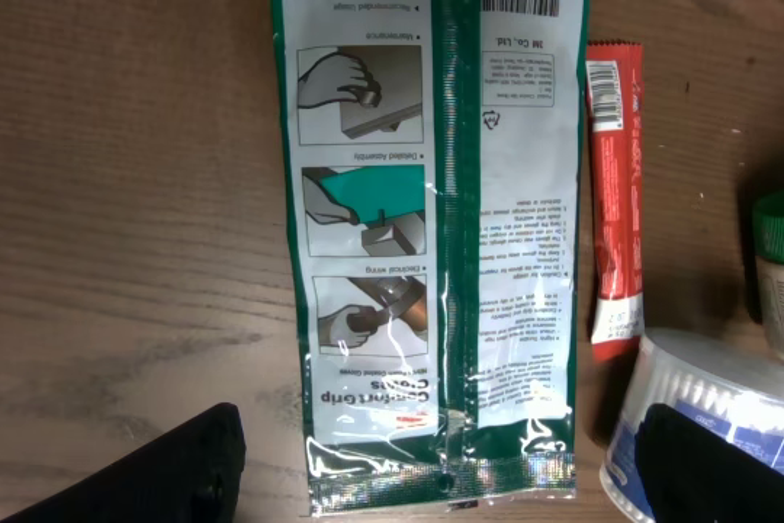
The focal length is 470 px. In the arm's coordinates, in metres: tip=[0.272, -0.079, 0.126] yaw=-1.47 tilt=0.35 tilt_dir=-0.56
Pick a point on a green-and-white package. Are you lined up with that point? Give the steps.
Green-and-white package: at (433, 84)
Spot straight below the gripper: (379, 289)
Gap right in the image ≈ 0.023 m
Gap up in the image ≈ 0.086 m
Image right, in the arm's axes = (cos(yaw), sin(yaw)) = (cos(-1.47), sin(-1.47)) = (0.101, -0.995)
Image up, in the arm's axes = (-sin(yaw), cos(yaw)) = (0.995, 0.101)
Move = gap right · image right + gap up · image up = 0.023 · (0.101, -0.995) + 0.086 · (0.995, 0.101) = (0.088, -0.014) m
Target = tip + move = (0.272, -0.079) + (0.088, -0.014) = (0.360, -0.093) m
Length of the move = √(0.088² + (-0.014)²) = 0.089 m
Lined up (within 0.02 m)? 0.089 ≥ 0.02, so no
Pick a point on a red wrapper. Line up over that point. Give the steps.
Red wrapper: at (614, 58)
Spot straight below the gripper: (379, 289)
Gap right in the image ≈ 0.112 m
Gap up in the image ≈ 0.105 m
Image right, in the arm's axes = (cos(yaw), sin(yaw)) = (cos(-1.47), sin(-1.47)) = (0.101, -0.995)
Image up, in the arm's axes = (-sin(yaw), cos(yaw)) = (0.995, 0.101)
Move = gap right · image right + gap up · image up = 0.112 · (0.101, -0.995) + 0.105 · (0.995, 0.101) = (0.116, -0.101) m
Target = tip + move = (0.272, -0.079) + (0.116, -0.101) = (0.388, -0.180) m
Length of the move = √(0.116² + (-0.101)²) = 0.154 m
Lined up before the move (within 0.02 m)? 0.154 ≥ 0.02, so no
